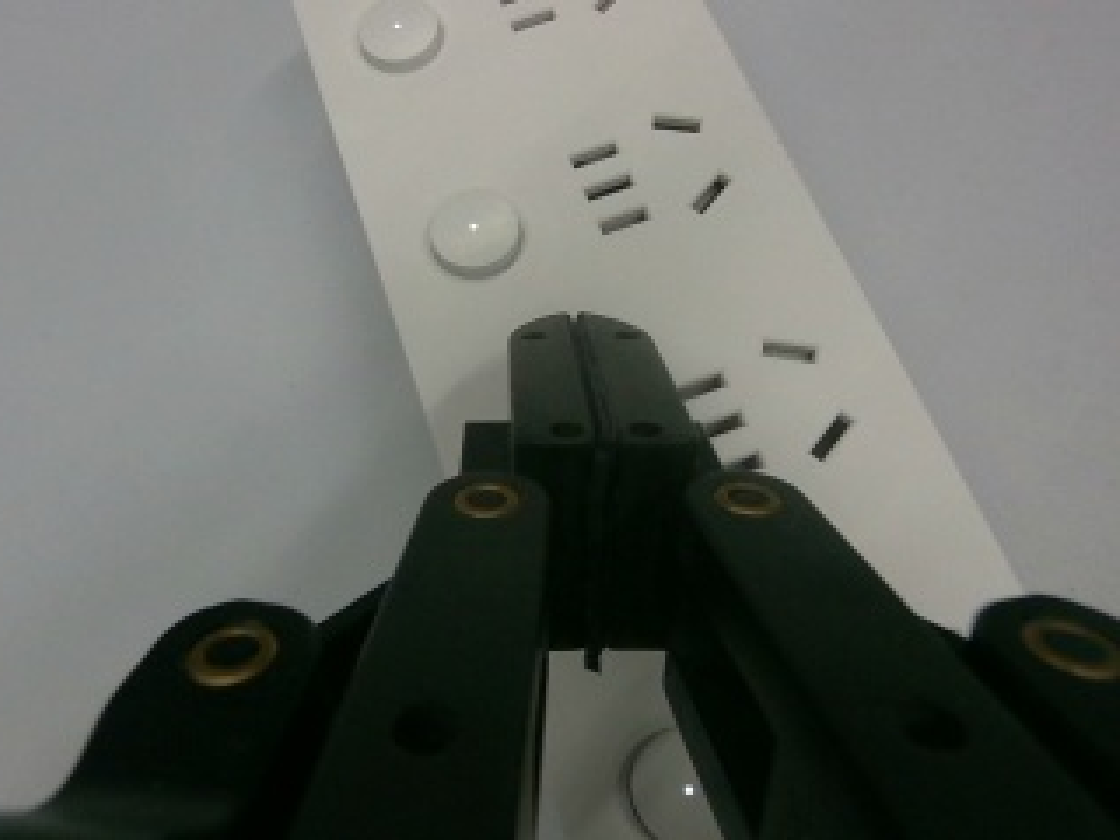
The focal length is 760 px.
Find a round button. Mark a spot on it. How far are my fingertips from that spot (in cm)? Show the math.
Where the fingertips would meet: at (555, 387), depth ≈ 10.8 cm
Round button: at (400, 36), depth ≈ 13.3 cm
Ahead = object depth − fingertip depth = 13.3 − 10.8 = 2.5 cm
Right of the fingertips ≈ -2.6 cm
Down from the fingertips ≈ -6.3 cm
Straight-line distance = √(ahead² + right² + down²) = √(2.5² + (-2.6)² + (-6.3)²) = 7.3 cm
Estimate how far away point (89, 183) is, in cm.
16.8
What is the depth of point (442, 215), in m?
0.121
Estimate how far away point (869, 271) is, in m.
0.147
